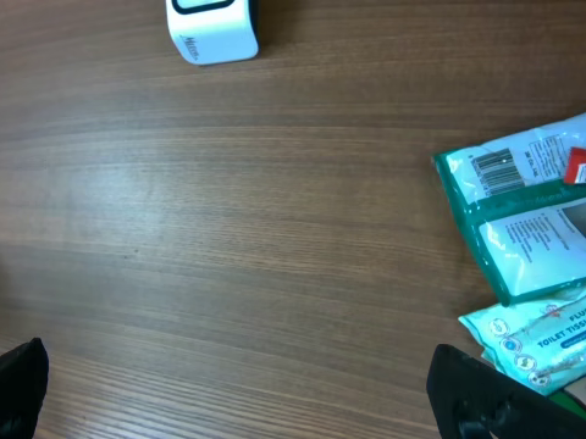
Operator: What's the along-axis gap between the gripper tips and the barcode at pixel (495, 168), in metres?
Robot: ~0.248m
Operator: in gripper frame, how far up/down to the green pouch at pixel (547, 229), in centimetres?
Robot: down by 6.2cm
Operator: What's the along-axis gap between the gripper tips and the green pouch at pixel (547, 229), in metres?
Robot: ~0.203m
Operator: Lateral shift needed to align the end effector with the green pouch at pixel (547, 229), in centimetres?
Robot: right by 23.9cm
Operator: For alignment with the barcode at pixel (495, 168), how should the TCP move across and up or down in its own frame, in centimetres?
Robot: right by 21.5cm / down by 2.8cm
